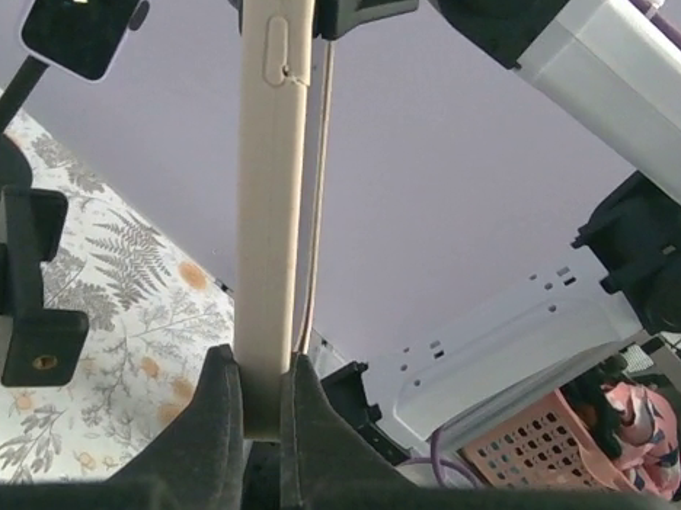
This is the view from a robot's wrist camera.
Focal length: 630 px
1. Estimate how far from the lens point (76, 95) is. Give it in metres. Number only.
0.740
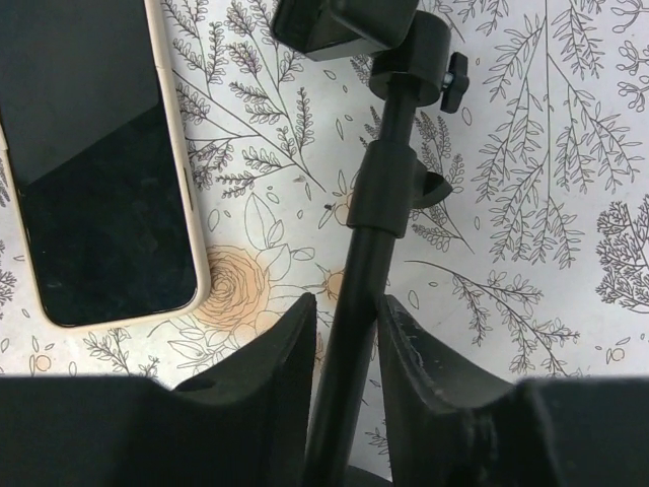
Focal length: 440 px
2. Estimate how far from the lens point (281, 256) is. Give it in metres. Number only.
0.200
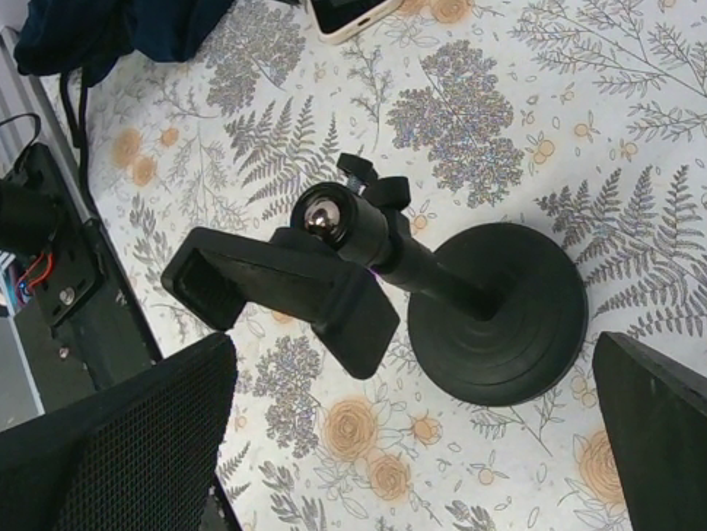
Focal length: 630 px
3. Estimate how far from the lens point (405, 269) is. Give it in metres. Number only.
0.262
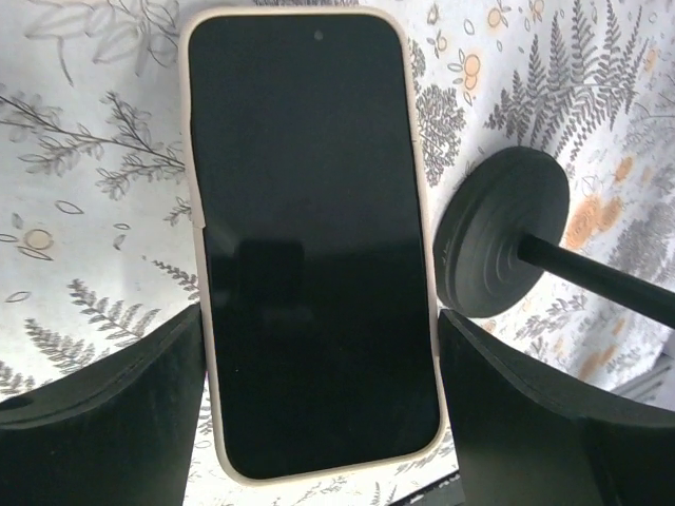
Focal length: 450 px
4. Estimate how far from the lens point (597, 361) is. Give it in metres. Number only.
0.509
